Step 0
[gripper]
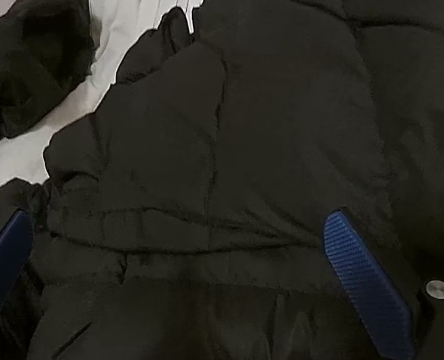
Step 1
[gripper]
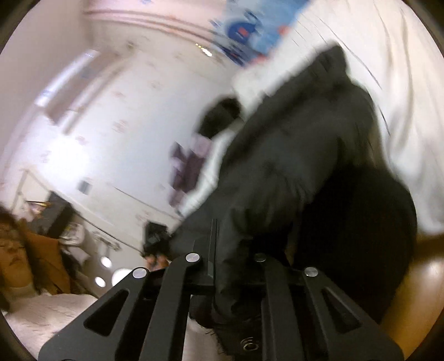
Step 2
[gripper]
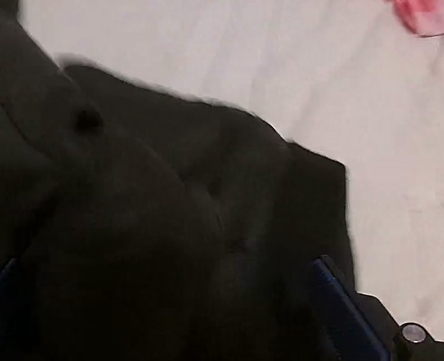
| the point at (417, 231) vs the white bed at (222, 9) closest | point at (417, 231) |
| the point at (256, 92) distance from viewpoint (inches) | 16.8 |
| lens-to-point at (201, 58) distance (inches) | 18.1 |
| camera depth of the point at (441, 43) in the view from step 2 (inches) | 20.7 |
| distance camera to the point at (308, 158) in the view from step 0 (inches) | 6.0 |
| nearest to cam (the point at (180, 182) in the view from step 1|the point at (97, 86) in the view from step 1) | point at (180, 182) in the view from step 1 |
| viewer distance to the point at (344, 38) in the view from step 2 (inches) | 19.7 |
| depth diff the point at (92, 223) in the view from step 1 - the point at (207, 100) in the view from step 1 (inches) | -23.7 |
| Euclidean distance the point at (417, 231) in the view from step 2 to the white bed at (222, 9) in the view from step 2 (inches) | 17.2 |
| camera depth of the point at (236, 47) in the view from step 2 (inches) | 18.7 |
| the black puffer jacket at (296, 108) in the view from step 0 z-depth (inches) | 6.6 |
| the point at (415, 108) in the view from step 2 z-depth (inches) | 18.1 |
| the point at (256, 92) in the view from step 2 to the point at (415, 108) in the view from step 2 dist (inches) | 10.0 |
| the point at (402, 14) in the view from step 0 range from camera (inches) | 5.2 |
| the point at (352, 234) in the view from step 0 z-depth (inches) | 4.0 |
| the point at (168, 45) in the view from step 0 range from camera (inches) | 15.2 |
